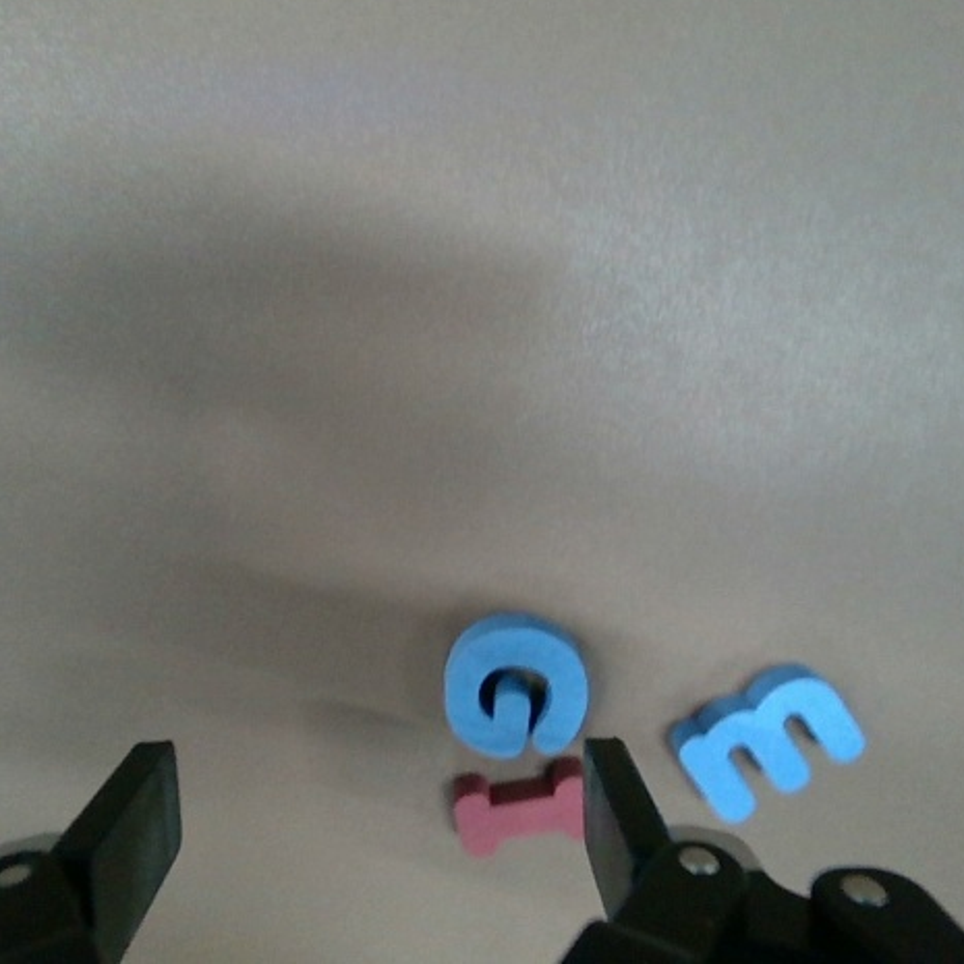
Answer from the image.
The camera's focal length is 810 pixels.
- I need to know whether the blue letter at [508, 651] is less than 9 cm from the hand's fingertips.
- yes
